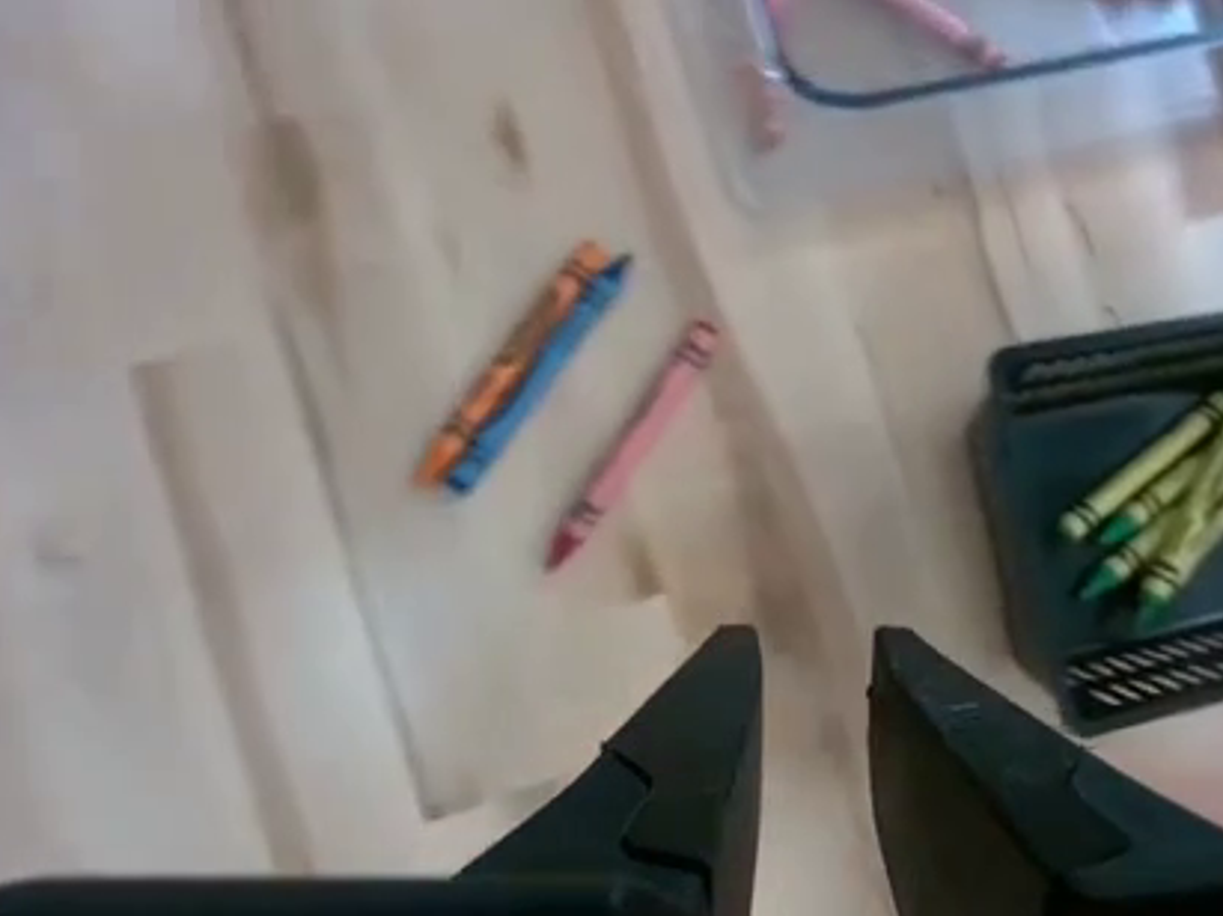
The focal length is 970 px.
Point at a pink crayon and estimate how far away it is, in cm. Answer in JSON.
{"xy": [697, 346], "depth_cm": 30.7}
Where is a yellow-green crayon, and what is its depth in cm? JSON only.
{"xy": [1194, 429], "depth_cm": 33.1}
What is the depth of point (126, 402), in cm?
28.1
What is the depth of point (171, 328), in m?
0.285
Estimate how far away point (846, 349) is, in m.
0.323
